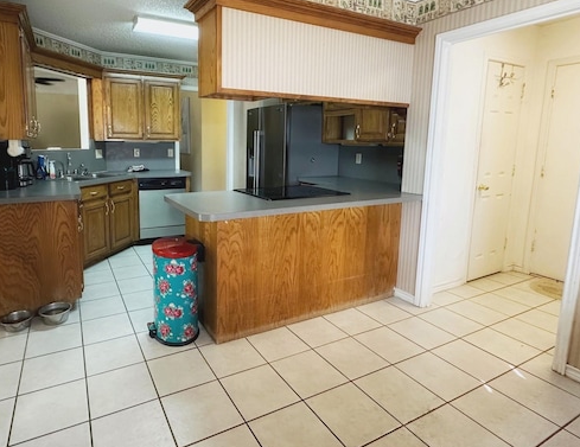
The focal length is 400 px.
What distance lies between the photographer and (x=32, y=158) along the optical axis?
4046 mm

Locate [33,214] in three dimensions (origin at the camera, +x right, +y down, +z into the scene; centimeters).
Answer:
(-185, -7, 284)

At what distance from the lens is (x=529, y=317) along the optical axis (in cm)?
321

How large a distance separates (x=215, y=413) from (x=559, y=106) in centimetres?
405

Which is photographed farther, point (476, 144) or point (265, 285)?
point (476, 144)

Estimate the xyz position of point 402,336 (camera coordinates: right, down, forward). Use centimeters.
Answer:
(79, 79, 284)

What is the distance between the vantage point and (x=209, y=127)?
6438mm

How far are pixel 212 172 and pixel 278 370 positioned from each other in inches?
183

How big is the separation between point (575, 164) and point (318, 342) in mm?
3024

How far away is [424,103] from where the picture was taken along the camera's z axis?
3.15 metres

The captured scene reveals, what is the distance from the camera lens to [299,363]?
245 cm

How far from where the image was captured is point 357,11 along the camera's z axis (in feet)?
9.42

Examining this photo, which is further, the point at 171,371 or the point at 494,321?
the point at 494,321

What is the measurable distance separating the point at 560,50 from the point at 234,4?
10.5 ft

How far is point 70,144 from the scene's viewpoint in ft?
15.5

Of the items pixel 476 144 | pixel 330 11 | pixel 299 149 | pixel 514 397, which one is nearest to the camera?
pixel 514 397

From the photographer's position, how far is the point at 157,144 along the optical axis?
210 inches

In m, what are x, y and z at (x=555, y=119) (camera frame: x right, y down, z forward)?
(2.56, -1.01, 3.88)

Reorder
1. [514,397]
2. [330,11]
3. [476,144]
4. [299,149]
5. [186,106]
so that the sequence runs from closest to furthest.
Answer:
[514,397], [330,11], [476,144], [299,149], [186,106]

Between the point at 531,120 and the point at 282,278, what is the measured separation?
3068 millimetres

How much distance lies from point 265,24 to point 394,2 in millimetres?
1154

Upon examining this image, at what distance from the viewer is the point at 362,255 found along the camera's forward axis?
10.7 feet

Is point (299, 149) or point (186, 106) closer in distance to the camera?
point (299, 149)
